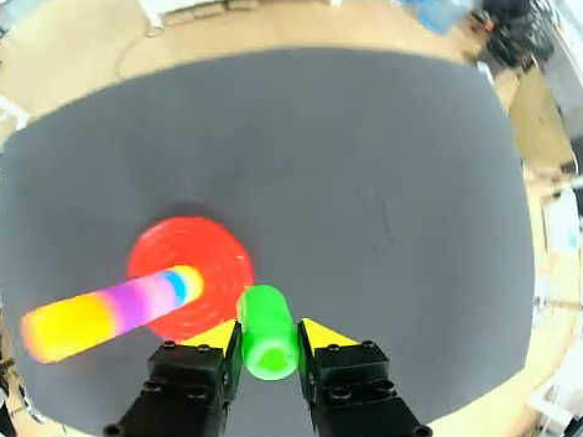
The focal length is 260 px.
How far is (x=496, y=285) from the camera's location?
14.01 inches

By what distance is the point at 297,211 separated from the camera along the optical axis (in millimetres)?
344

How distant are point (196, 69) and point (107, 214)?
266mm

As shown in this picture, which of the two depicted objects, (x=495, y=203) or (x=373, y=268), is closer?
(x=373, y=268)

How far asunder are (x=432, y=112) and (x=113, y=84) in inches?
21.96

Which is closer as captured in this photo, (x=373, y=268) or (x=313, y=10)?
(x=373, y=268)

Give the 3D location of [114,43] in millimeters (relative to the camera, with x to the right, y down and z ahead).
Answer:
(-1108, -1144, 1105)

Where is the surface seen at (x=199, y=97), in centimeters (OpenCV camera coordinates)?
(-13.5, -18.5, 34.8)

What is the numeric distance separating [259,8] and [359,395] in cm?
169.1

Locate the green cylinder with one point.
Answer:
(266, 336)

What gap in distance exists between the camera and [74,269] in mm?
310

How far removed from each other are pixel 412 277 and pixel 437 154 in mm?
200

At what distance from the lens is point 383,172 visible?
0.357m

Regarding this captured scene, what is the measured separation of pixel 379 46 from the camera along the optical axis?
1156mm

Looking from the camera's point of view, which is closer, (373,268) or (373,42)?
(373,268)

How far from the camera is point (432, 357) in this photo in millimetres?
337

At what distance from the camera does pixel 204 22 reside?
1139mm

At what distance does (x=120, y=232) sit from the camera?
0.323 m
